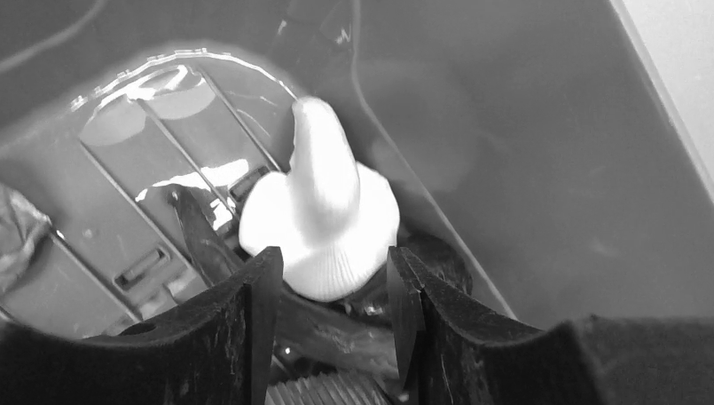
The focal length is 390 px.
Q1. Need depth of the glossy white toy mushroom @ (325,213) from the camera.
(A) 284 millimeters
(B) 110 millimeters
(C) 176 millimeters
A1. C

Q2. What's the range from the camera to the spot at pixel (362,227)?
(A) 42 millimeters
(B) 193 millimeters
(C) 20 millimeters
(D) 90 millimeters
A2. B

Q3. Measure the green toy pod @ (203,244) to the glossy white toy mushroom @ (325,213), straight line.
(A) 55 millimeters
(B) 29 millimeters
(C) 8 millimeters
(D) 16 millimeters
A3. A

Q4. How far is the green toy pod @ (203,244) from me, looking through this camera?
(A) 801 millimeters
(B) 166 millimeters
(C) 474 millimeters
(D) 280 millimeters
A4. B

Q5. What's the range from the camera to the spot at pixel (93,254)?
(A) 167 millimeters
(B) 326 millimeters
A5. A

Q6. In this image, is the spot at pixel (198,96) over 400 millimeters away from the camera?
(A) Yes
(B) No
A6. B

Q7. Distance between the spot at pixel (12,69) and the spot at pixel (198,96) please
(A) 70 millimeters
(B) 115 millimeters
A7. A

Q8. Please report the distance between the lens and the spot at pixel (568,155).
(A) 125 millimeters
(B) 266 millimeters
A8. A

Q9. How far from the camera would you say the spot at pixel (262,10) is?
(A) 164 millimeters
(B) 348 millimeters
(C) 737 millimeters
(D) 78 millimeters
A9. A

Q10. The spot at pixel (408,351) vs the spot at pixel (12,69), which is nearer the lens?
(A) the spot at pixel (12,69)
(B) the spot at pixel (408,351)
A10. B

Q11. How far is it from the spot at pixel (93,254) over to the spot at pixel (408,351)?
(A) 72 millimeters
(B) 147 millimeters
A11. B

